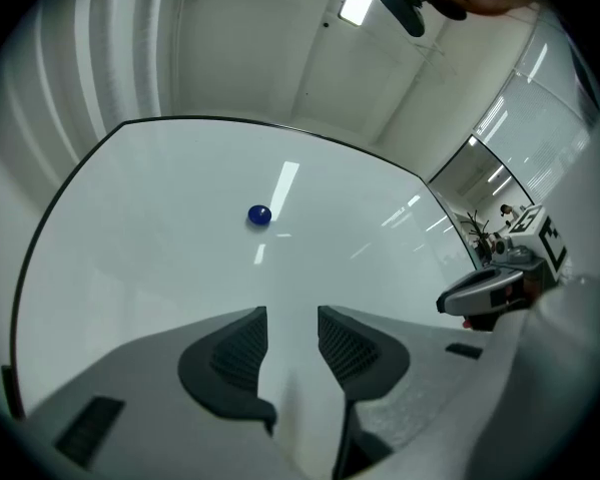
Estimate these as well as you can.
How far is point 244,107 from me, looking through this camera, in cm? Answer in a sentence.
Seen from the camera, point 244,107 lies at a depth of 140 centimeters.

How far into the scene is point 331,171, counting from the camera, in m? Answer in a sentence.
Point 331,171 is at a depth of 0.31 meters.

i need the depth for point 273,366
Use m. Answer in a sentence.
Looking through the camera, point 273,366 is about 0.11 meters away.

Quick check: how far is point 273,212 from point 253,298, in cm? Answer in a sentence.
The distance separating point 273,212 and point 253,298 is roughly 11 centimeters.

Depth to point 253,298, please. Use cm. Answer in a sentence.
From the viewpoint of this photo, point 253,298 is 14 centimeters away.

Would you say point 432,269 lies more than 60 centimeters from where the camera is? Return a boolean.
false

